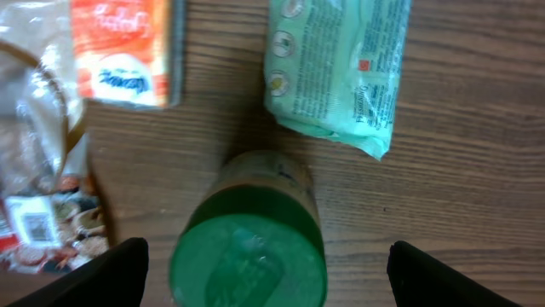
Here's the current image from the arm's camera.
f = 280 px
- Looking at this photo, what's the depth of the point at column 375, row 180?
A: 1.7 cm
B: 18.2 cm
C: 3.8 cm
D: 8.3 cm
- B
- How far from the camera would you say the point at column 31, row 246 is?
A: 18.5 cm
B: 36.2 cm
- A
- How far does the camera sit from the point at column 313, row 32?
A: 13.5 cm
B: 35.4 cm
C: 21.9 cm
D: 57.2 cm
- A
